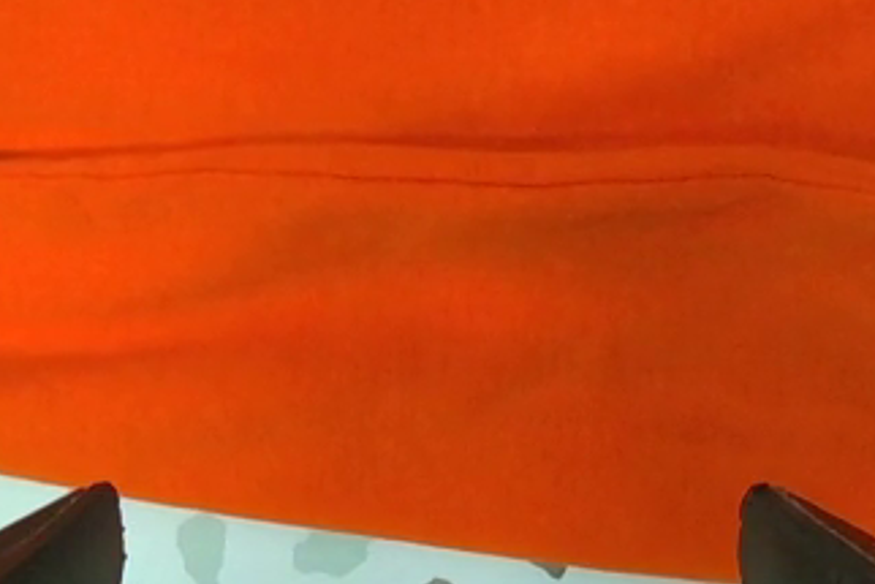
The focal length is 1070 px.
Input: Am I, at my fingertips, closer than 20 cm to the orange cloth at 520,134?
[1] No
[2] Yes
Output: 2
